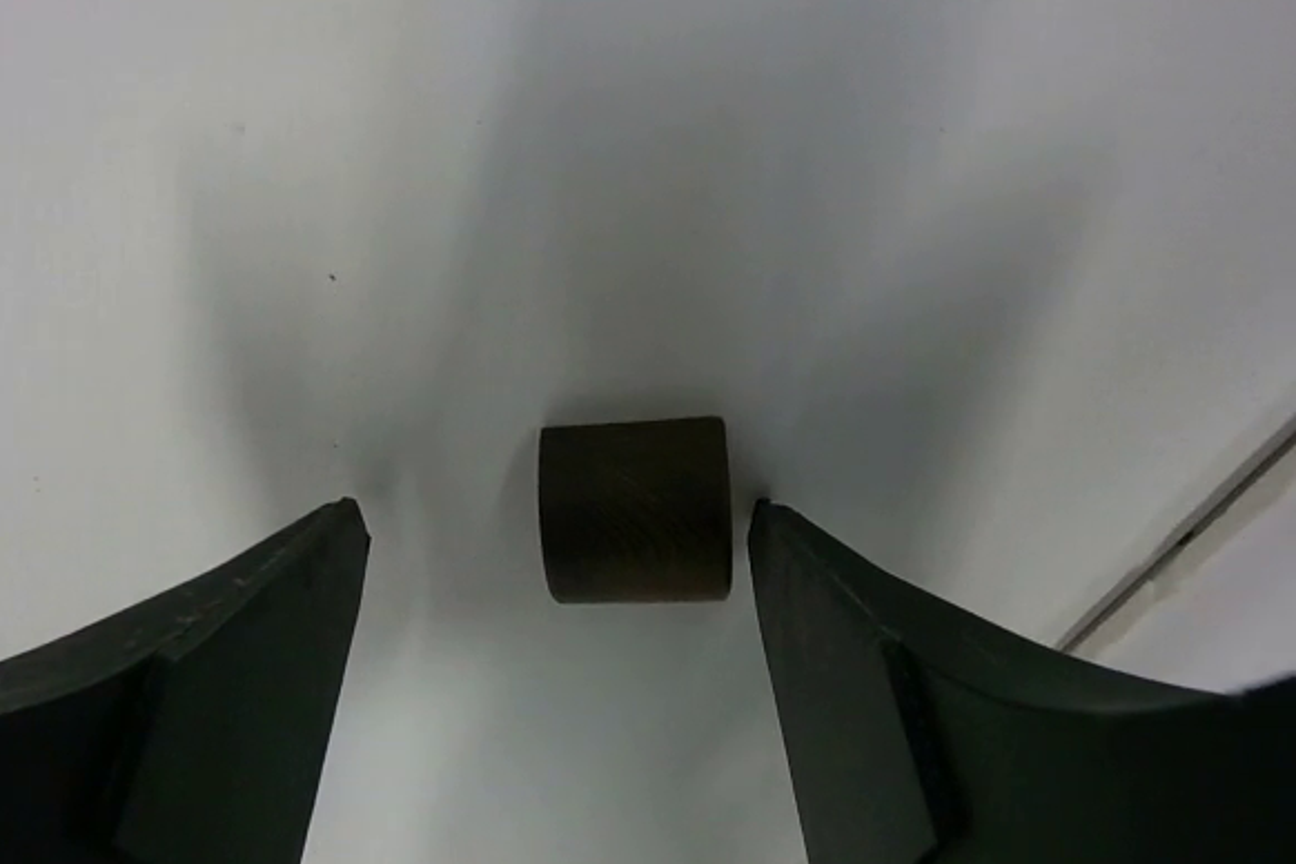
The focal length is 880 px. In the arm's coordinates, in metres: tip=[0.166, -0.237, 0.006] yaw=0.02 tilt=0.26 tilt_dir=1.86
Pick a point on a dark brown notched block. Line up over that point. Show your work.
Dark brown notched block: at (635, 495)
Going straight down, the gripper lands at: (552, 521)
Offset right in the picture: about 0.014 m
Offset up in the picture: about 0.013 m
Picture right, in the arm's axes = (cos(yaw), sin(yaw)) = (cos(0.02), sin(0.02)) = (1.000, 0.020)
Picture up, in the arm's axes = (-sin(yaw), cos(yaw)) = (-0.020, 1.000)
Move = offset right * picture right + offset up * picture up = 0.014 * (1.000, 0.020) + 0.013 * (-0.020, 1.000) = (0.014, 0.013) m
New position = tip + move = (0.166, -0.237) + (0.014, 0.013) = (0.180, -0.224) m
Distance to move = sqrt(0.014^2 + 0.013^2) = 0.019 m
Already lined up (within 0.02 m)? 0.019 < 0.02, so yes
